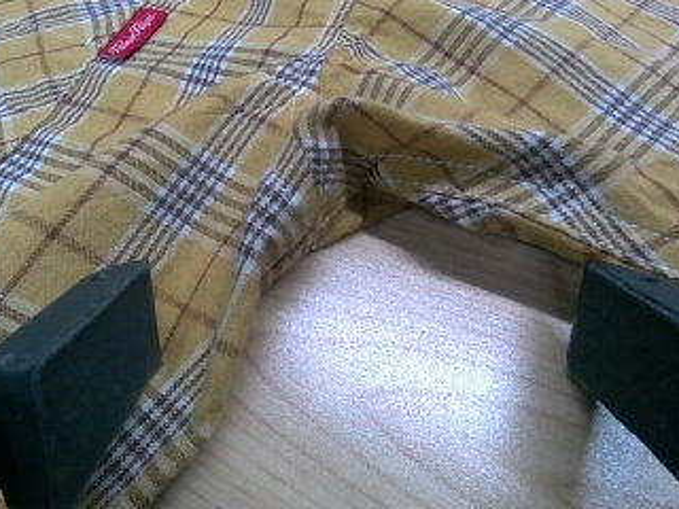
<question>which is nearer, the red label at (132, 32) or the surface at (357, 251)</question>
<answer>The surface at (357, 251).</answer>
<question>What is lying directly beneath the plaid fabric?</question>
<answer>A light wooden surface</answer>
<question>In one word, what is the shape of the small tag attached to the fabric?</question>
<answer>Rectangular</answer>
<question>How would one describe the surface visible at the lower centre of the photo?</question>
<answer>It is a pale, smooth surface with a wood-grain pattern that reflects light.</answer>
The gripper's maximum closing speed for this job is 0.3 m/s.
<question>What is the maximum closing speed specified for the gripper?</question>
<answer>0.3 m/s</answer>
